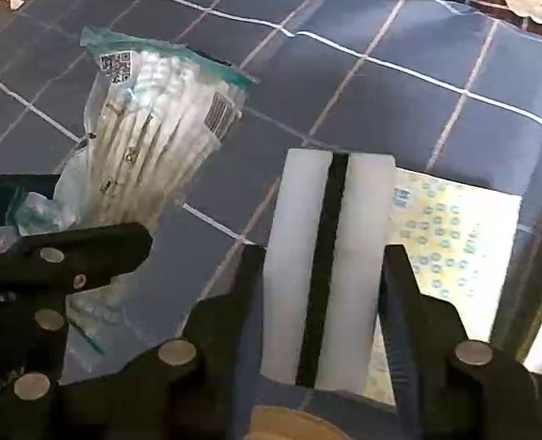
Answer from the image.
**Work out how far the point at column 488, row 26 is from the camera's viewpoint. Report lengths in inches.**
14.6 inches

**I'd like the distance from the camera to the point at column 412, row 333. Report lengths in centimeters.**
8.6 centimeters

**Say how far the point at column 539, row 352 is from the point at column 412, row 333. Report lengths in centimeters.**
21.0 centimeters

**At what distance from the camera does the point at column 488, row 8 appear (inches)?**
15.0 inches

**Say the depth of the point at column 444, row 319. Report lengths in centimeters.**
9.1 centimeters

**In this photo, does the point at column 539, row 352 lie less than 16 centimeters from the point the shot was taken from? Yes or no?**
no

